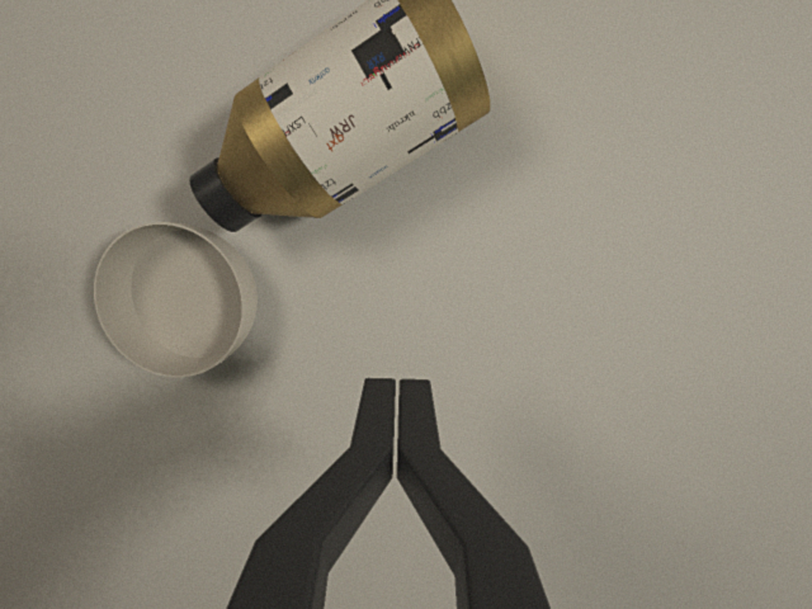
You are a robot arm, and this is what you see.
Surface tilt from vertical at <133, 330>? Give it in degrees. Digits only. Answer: 11
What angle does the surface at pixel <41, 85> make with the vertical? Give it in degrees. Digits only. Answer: 90
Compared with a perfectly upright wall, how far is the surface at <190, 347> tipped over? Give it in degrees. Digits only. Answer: 90
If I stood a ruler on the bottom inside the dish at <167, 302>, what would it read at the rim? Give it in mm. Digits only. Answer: 21
